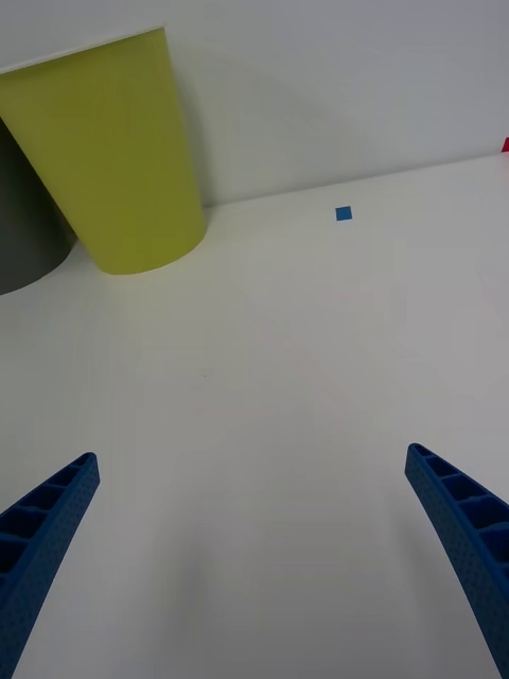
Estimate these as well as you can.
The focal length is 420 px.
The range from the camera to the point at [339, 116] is 540 mm.
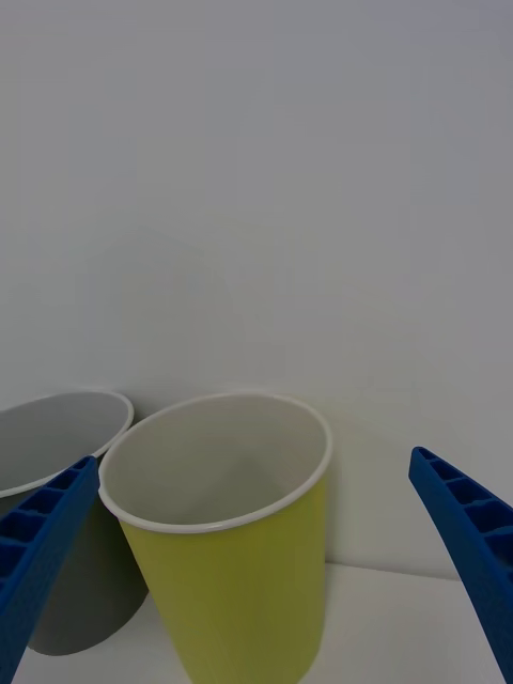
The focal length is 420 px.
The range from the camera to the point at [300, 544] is 325 mm.
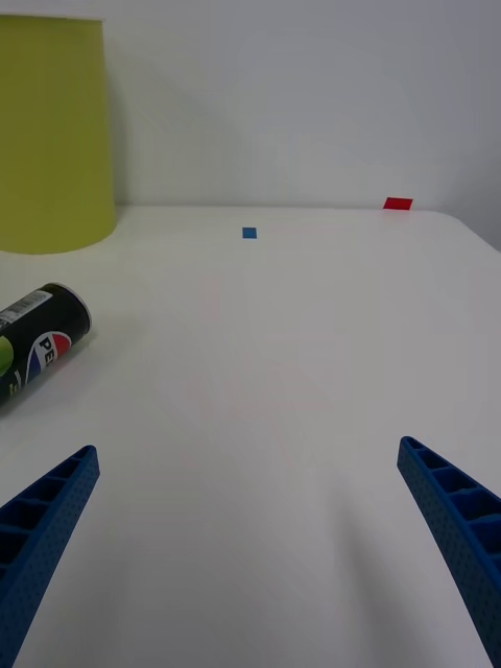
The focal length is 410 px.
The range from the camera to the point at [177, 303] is 412 mm.
